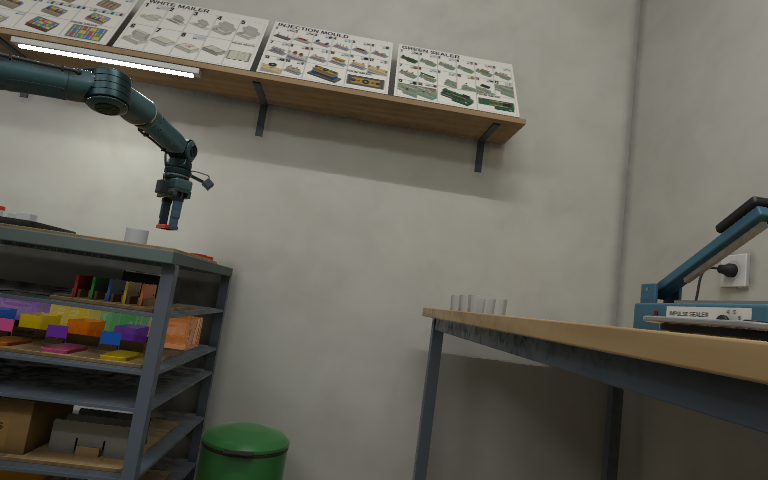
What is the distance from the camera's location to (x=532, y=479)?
170.2 cm

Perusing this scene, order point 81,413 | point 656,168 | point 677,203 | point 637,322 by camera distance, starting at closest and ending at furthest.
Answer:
point 637,322 → point 81,413 → point 677,203 → point 656,168

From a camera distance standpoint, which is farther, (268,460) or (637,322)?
(268,460)

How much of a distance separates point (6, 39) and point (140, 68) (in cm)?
41.8

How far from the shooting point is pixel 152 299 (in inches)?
45.91

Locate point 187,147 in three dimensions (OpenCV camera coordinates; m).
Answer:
(-0.527, -0.248, 1.337)

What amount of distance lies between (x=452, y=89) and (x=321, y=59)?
448 mm

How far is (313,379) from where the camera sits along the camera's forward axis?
5.482 feet

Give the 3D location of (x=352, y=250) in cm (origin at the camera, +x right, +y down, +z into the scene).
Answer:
(-11.0, 3.7, 173.4)

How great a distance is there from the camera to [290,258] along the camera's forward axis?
1.710 meters

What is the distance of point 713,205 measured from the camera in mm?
1399

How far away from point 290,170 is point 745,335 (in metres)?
1.495

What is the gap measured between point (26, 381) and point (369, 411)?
3.185 ft

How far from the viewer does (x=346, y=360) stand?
1.689 m

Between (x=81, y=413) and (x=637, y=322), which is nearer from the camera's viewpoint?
(x=637, y=322)

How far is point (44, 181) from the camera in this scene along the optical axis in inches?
65.44

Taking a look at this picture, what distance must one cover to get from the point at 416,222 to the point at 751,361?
1.441m

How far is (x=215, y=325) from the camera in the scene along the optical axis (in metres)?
1.618

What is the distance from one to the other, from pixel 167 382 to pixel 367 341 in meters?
0.639

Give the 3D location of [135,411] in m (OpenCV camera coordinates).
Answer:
(-0.520, 0.359, 1.042)

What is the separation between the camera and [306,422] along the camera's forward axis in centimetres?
165.3

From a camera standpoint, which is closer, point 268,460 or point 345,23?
point 268,460

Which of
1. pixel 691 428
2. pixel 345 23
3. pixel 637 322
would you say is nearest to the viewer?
pixel 637 322
